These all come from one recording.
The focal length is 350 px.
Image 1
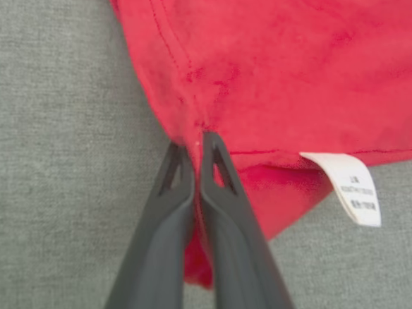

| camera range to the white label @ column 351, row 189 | 11.7 centimetres |
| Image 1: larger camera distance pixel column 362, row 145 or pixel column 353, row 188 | Pixel column 362, row 145 |
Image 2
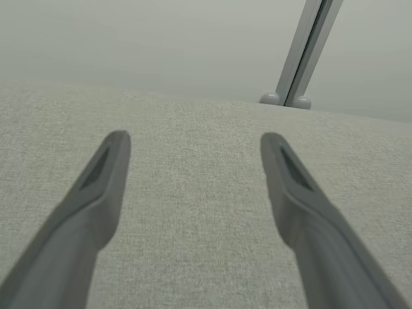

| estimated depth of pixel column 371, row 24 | 63.0 centimetres |
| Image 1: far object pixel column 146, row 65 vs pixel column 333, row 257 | Pixel column 333, row 257 |
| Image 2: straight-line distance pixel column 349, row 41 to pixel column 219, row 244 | 57.6 centimetres |
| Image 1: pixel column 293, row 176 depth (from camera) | 15.3 centimetres |
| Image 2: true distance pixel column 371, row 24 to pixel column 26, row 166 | 63.6 centimetres |
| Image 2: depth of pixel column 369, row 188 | 29.7 centimetres |
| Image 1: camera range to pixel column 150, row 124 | 14.7 centimetres |
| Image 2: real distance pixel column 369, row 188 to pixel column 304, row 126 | 10.5 centimetres |
